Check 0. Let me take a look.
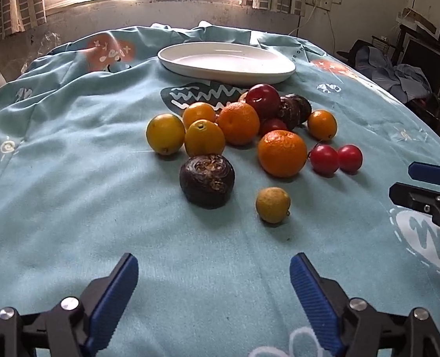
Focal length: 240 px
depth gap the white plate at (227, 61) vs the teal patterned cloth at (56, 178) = 27.3 cm.
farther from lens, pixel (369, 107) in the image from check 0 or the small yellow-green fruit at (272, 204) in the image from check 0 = Pixel (369, 107) in the image from check 0.
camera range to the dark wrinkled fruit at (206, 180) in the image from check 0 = 17.8 cm.
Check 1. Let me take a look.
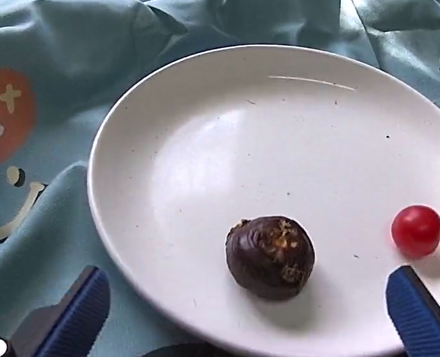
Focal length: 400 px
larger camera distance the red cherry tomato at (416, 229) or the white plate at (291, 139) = The white plate.
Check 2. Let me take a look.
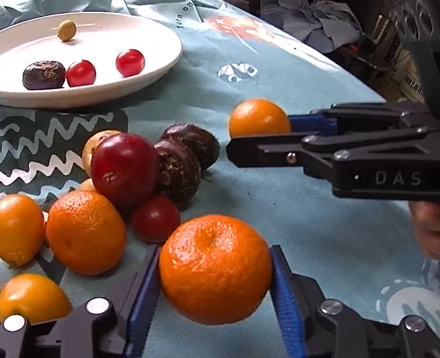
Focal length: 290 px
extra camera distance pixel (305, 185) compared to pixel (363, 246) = 3.0 cm.
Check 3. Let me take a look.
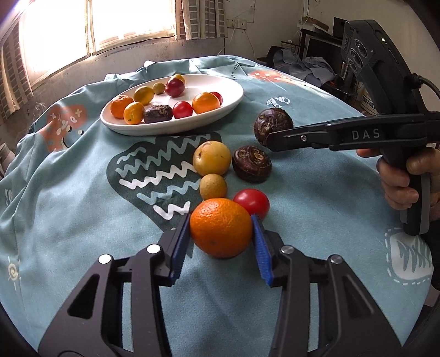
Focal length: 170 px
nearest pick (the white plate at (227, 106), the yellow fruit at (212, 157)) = The yellow fruit.
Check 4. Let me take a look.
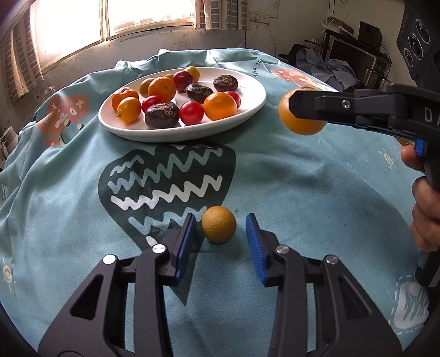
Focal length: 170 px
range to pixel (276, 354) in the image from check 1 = 14.7 cm.
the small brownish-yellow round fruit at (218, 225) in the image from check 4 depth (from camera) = 11.1 cm.
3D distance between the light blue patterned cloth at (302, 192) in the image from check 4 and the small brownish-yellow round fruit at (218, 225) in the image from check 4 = 9.2 cm.
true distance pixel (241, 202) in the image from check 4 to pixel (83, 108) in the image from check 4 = 33.4 cm.
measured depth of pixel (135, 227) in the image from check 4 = 12.2 cm.
